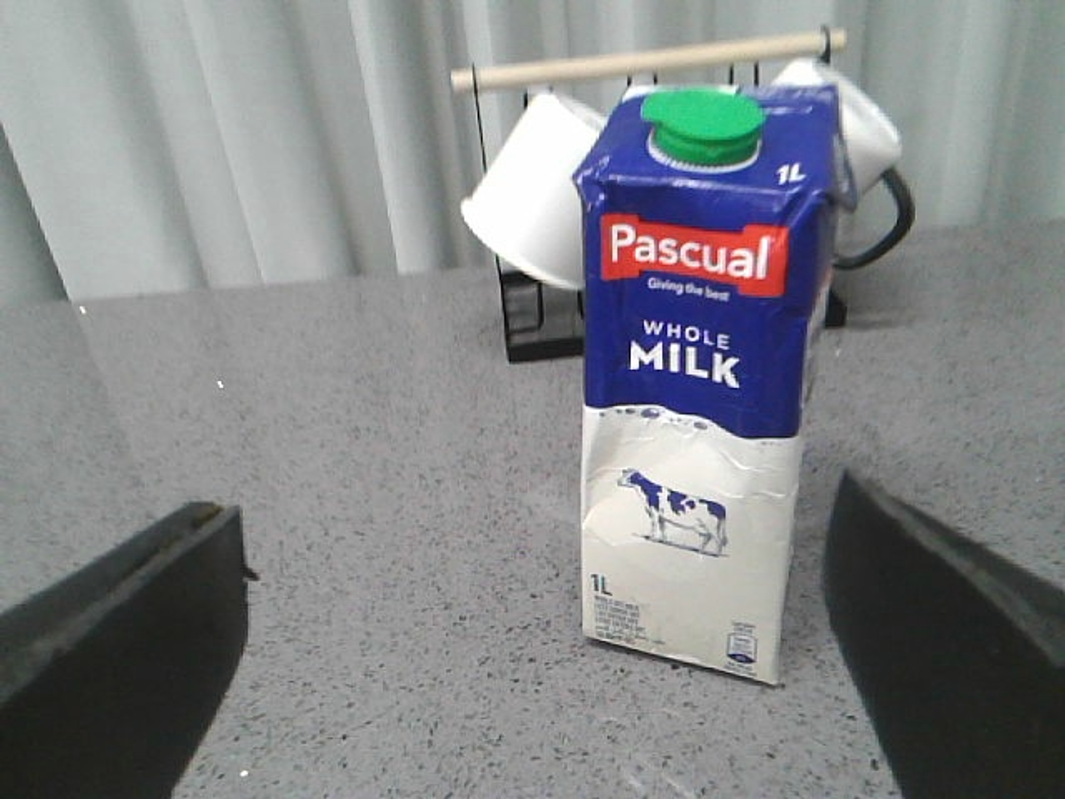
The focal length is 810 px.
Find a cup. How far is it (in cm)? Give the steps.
Location: (523, 208)
Edges: (519, 268), (542, 94)
Size in the image = sqrt((542 - 519)^2 + (268 - 94)^2) = 176 px
Real size: about 9.7 cm
Depth = focal length * real size / size in the image = 810 * 9.7 / 176 = 44.6 cm
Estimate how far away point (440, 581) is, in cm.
36.7
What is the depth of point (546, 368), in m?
0.526
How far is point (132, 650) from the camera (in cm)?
7.4
